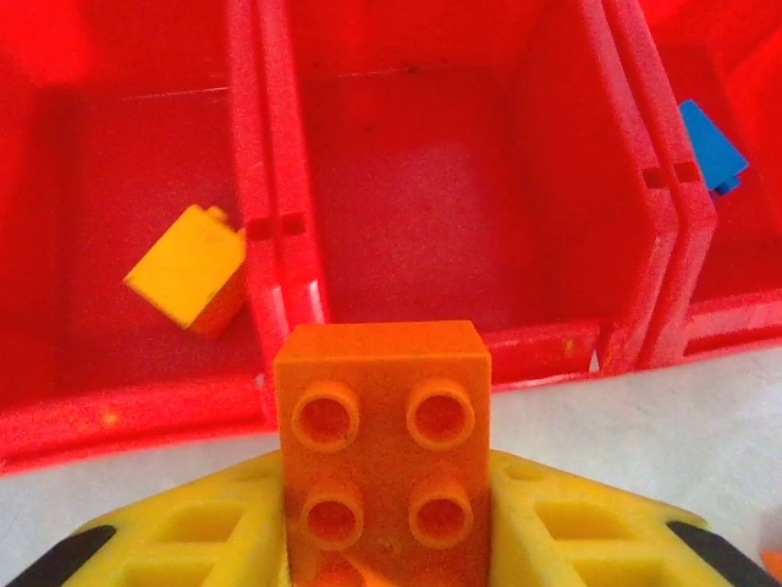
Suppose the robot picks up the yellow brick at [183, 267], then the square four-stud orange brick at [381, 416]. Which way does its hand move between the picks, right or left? right
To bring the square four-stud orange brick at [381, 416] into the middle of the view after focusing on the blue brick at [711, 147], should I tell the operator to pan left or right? left
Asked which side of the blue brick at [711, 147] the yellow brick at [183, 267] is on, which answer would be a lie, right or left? right
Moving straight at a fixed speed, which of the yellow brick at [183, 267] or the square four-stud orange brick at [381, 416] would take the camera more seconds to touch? the yellow brick
